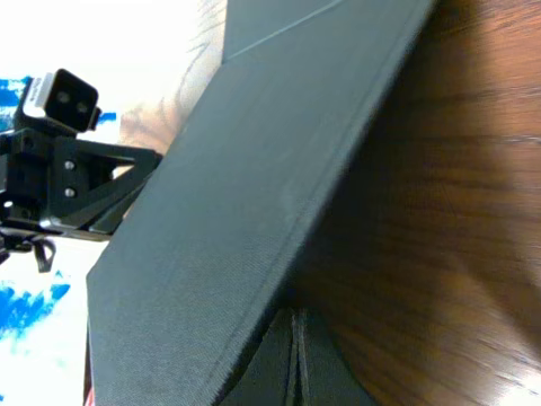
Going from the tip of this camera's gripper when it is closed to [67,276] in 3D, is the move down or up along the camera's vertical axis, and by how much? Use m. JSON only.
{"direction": "down", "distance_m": 0.196}

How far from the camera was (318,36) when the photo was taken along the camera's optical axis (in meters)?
0.146

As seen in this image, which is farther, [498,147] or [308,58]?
[308,58]

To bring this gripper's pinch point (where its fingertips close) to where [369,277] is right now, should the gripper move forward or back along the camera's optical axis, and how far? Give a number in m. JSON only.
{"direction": "forward", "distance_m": 0.033}

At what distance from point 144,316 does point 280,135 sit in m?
0.079

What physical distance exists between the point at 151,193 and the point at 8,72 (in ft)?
3.431

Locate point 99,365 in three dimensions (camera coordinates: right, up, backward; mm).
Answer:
(-62, -60, -138)

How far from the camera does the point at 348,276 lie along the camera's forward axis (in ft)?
0.453

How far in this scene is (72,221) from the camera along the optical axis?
0.262 meters

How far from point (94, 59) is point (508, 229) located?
47.37 inches

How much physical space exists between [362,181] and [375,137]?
0.055 ft

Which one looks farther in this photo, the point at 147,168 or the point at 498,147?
the point at 147,168

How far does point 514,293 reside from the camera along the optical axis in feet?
0.275

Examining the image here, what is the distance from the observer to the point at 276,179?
109mm

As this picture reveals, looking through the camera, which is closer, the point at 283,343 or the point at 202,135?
the point at 283,343

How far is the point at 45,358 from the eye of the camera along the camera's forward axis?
120.6 cm

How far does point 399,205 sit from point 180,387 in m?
0.082

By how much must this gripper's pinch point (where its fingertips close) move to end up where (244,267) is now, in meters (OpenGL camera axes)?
(-0.013, 0.017, -0.003)

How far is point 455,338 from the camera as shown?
9.7cm

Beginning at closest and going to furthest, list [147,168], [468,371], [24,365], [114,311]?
[468,371]
[114,311]
[147,168]
[24,365]

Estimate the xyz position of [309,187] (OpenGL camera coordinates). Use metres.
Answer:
(0.010, 0.004, -0.093)

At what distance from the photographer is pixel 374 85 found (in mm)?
94

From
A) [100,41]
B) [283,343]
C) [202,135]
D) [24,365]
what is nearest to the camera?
[283,343]

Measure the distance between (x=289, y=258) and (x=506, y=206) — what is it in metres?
0.055

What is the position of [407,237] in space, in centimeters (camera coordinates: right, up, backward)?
(4.4, -1.1, -11.4)

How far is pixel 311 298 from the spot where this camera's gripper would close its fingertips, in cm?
6.6

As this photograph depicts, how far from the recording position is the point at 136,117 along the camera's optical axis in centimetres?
65.9
